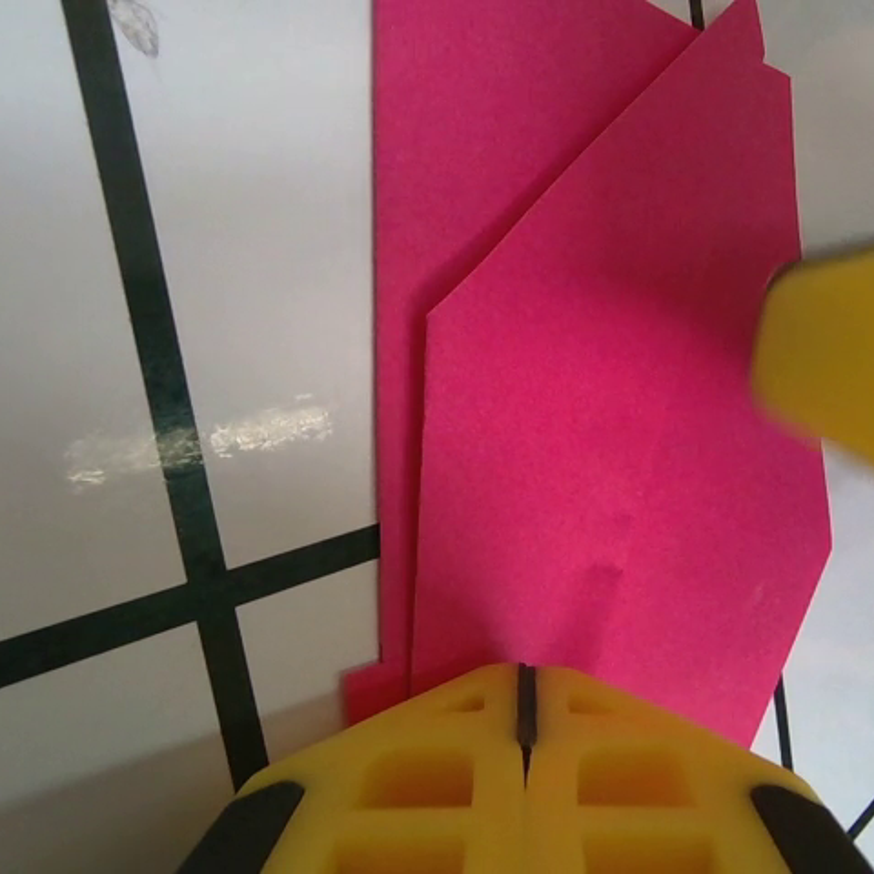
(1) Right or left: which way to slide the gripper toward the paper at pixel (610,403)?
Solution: right
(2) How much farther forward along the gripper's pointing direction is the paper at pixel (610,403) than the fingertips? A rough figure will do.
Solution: 3 centimeters
